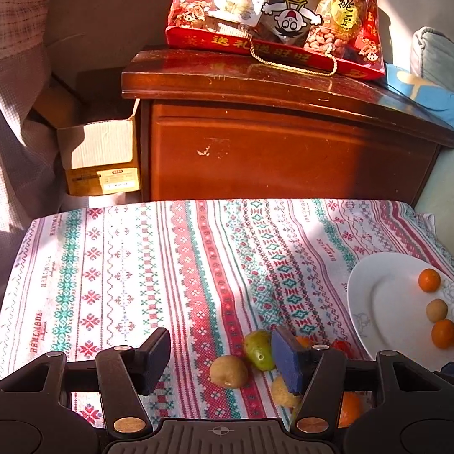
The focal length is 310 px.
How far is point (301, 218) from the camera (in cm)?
40.0
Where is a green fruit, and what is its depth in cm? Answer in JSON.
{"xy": [259, 350], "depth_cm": 23.6}
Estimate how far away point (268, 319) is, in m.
0.281
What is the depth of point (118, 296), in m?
0.280
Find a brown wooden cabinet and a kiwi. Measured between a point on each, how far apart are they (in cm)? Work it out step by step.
Brown wooden cabinet: pixel (284, 150), depth ≈ 37.1 cm
Kiwi: pixel (229, 372), depth ≈ 21.9 cm
Difference in the image plane ≈ 23.1 cm
Depth difference = 37.1 − 21.9 = 15.2 cm
Distance = √(difference in the image plane² + depth difference²) = √(23.1² + 15.2²) = 27.7 cm
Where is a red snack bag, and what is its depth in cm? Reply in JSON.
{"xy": [276, 16], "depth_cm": 39.1}
